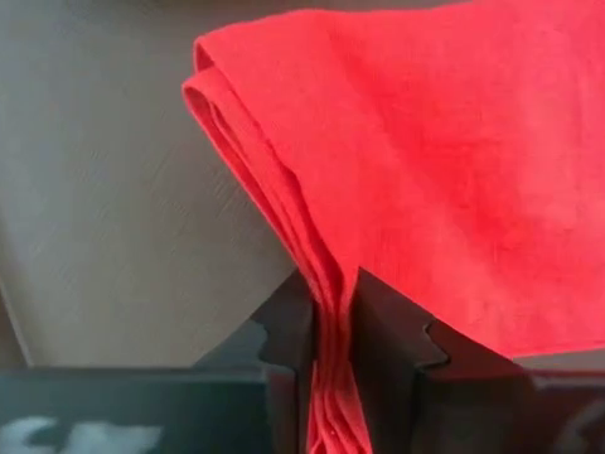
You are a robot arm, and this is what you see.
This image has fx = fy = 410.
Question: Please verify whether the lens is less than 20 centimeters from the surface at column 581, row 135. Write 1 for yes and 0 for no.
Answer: 1

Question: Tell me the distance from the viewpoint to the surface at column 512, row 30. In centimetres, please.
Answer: 11.1

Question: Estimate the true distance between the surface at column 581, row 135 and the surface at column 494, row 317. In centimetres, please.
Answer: 5.7

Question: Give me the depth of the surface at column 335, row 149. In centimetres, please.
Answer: 10.5

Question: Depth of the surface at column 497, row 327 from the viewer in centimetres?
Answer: 12.0

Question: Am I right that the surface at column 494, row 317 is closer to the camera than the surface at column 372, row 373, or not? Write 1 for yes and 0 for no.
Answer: 0

